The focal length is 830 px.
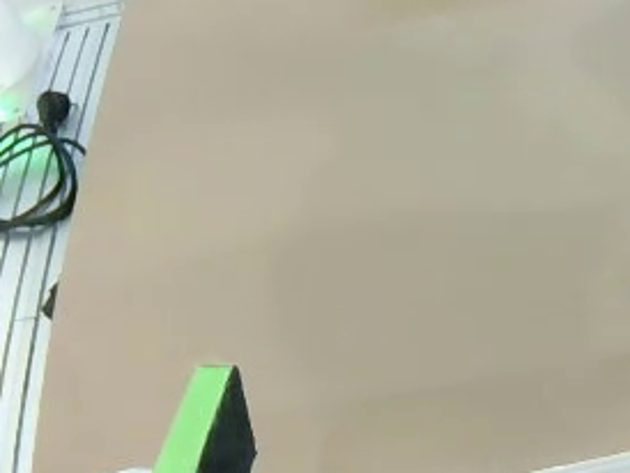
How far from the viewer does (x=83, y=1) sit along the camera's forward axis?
214.4cm

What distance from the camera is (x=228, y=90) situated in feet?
2.37

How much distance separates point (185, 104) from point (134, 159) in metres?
0.07

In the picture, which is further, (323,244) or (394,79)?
(394,79)

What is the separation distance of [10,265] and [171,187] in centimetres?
28.4

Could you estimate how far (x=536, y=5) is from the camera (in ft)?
2.29

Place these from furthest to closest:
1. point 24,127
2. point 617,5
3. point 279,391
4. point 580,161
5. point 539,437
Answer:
point 24,127 → point 617,5 → point 580,161 → point 279,391 → point 539,437

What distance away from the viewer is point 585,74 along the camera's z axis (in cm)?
63.1

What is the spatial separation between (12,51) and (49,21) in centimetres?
11.1

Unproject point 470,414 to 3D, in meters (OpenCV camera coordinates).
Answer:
(0.090, 0.107, 0.487)

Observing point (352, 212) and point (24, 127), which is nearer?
point (352, 212)

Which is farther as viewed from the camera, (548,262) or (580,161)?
(580,161)

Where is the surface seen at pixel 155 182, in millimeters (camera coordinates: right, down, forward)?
(-131, -42, 675)

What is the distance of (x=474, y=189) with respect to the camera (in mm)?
590

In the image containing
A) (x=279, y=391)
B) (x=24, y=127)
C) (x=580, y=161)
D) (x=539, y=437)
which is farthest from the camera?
(x=24, y=127)

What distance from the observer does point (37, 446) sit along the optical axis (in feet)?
1.80

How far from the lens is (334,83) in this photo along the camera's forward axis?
2.286ft

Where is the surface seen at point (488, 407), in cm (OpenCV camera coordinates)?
(10.1, 10.3, 48.6)

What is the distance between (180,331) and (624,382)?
11.66 inches

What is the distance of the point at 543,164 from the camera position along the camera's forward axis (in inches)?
23.13

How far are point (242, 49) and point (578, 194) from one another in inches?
13.67

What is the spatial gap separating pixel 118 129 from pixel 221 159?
0.12 meters

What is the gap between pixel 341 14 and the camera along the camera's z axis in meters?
0.75
